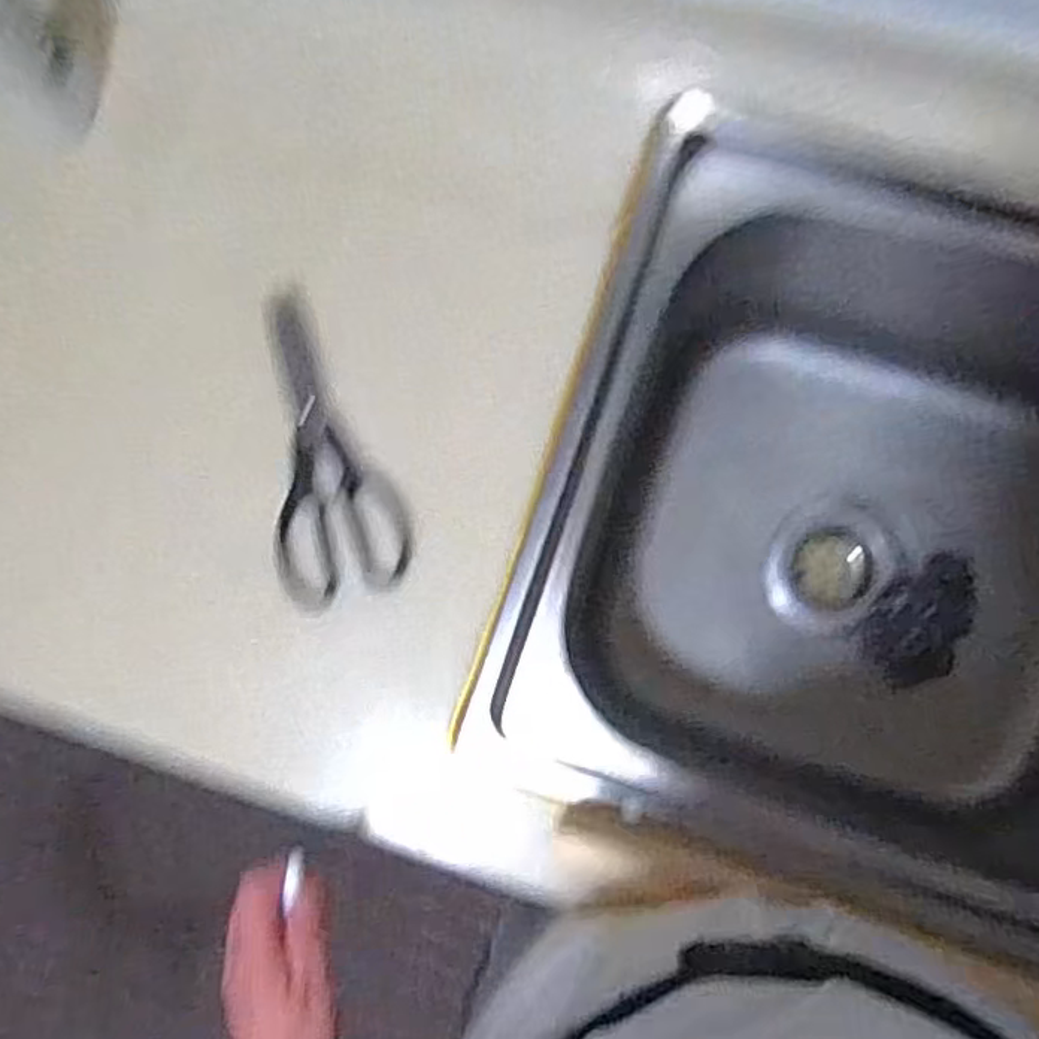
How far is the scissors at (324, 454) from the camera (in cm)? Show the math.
Edge pixels: (295, 288), (304, 609)
Real size across the line of sight ≈ 20.3 cm
Size in the image = √((304 − 295)² + (609 − 288)²) = 321 px
Focal length ≈ 910 px
Distance = focal length × real size ÷ size in the image = 910 × 20.3 ÷ 321 = 57.5 cm
